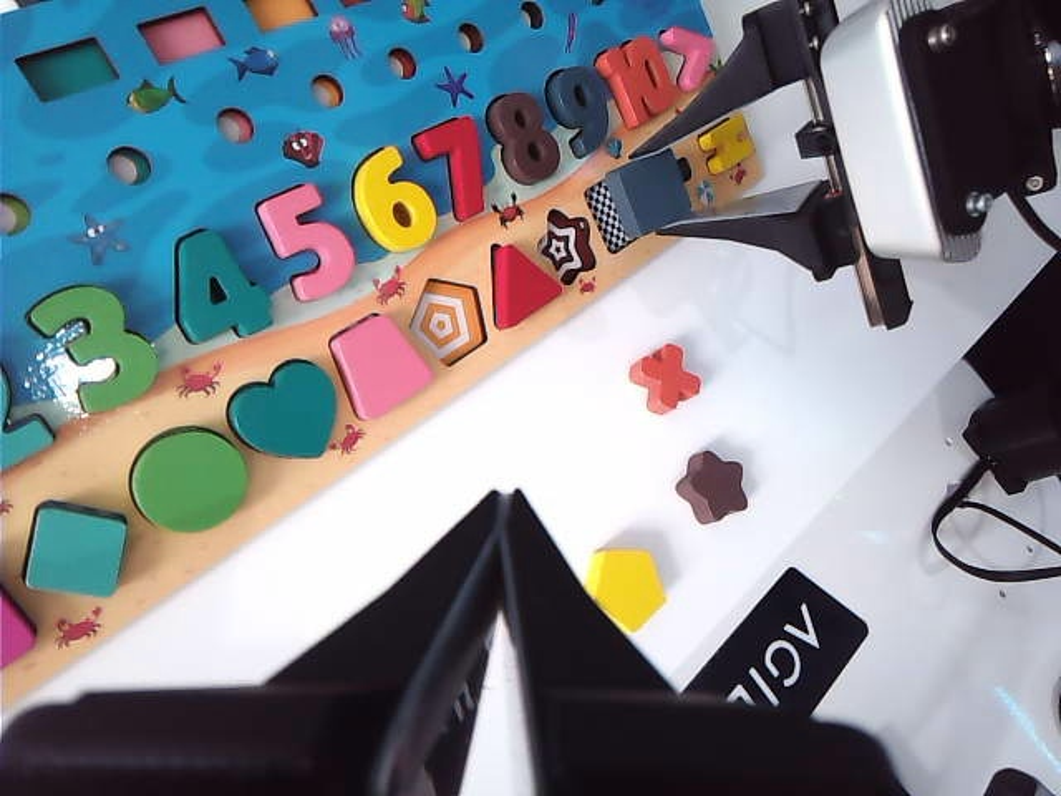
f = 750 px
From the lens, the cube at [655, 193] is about 34.0 centimeters away.
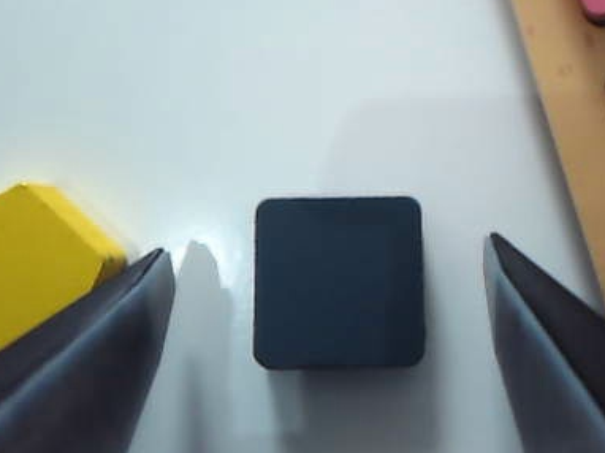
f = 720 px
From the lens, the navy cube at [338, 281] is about 13.4 centimeters away.
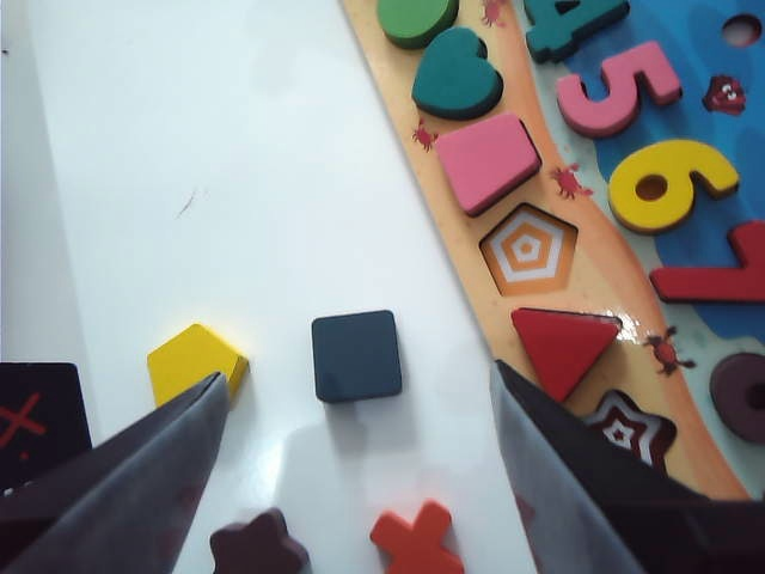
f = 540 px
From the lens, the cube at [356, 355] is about 20.2 centimeters away.
